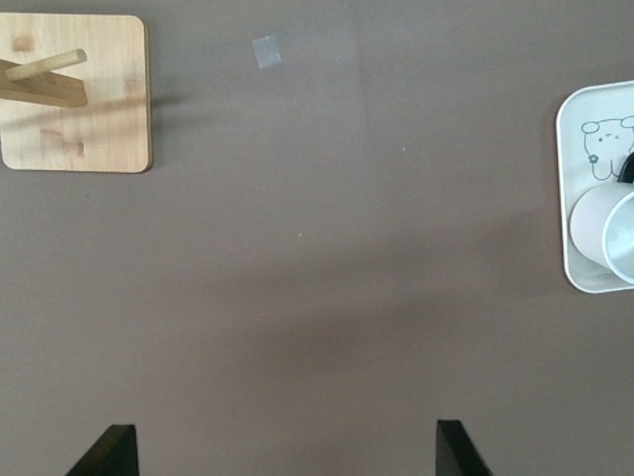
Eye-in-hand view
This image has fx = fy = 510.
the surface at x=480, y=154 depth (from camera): 0.533 metres
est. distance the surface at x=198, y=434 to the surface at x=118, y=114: 0.376 metres
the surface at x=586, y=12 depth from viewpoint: 0.504 metres
